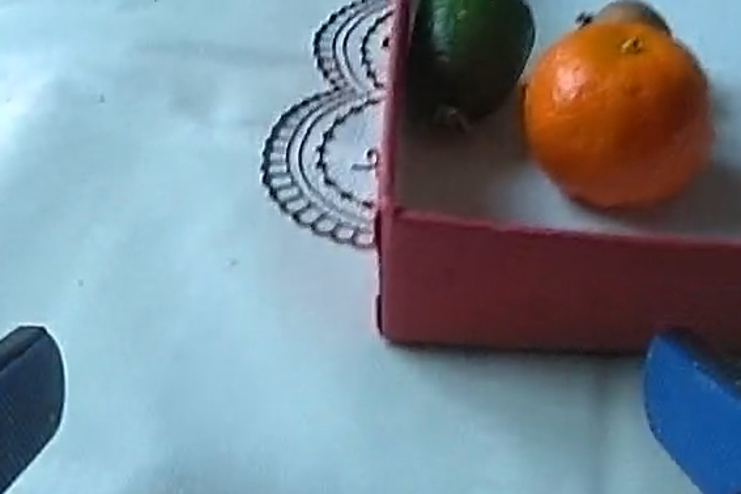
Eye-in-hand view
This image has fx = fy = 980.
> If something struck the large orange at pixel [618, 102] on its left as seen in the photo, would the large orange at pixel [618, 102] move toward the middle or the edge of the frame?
The edge
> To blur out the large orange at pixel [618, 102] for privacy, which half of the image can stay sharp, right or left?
Left
